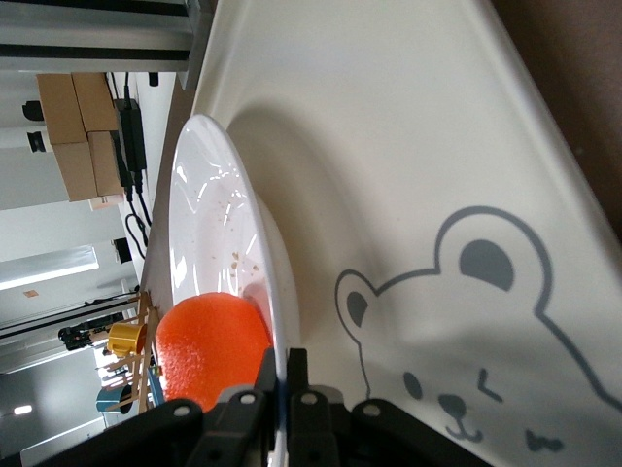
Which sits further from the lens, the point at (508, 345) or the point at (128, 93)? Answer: the point at (128, 93)
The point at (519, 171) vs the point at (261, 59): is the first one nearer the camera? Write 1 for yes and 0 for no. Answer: 1
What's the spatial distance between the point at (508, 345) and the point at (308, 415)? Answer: 6.1 centimeters
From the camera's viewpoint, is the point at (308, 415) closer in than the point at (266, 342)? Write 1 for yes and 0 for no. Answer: 1
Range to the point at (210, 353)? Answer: 19.3 centimeters
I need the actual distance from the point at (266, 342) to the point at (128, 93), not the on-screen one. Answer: 51.4 centimeters
